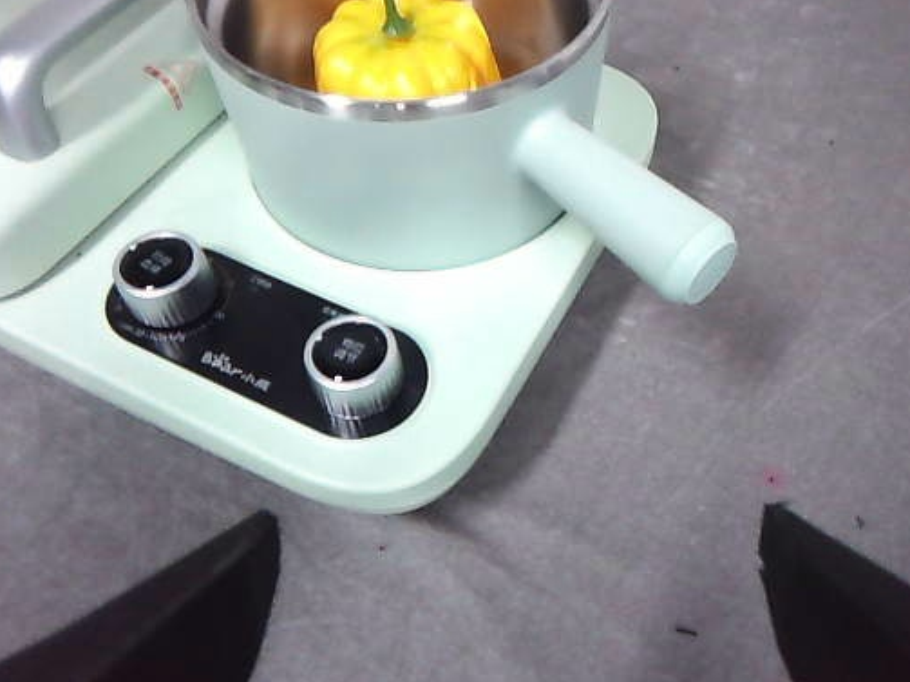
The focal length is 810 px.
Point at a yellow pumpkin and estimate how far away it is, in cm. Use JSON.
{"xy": [404, 46], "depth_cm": 33.6}
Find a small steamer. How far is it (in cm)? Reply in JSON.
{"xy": [415, 161], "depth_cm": 28.2}
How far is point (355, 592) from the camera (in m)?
0.312
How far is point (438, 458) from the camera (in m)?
0.284
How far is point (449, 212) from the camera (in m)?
0.305
